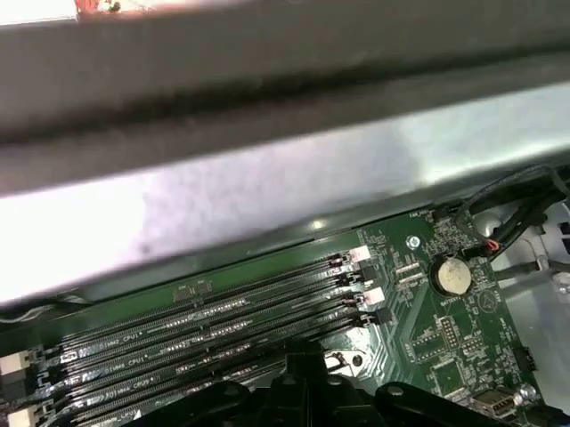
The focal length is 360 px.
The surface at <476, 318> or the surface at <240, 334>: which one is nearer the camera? the surface at <240, 334>
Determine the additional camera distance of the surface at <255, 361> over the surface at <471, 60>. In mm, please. about 130 mm
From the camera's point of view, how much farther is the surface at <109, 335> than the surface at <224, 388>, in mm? about 50 mm
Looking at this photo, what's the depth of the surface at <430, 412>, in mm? about 91 mm
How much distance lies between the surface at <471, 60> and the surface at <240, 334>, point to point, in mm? about 153 mm
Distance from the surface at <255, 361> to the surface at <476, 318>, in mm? about 124 mm
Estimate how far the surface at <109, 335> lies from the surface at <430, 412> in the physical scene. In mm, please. about 129 mm
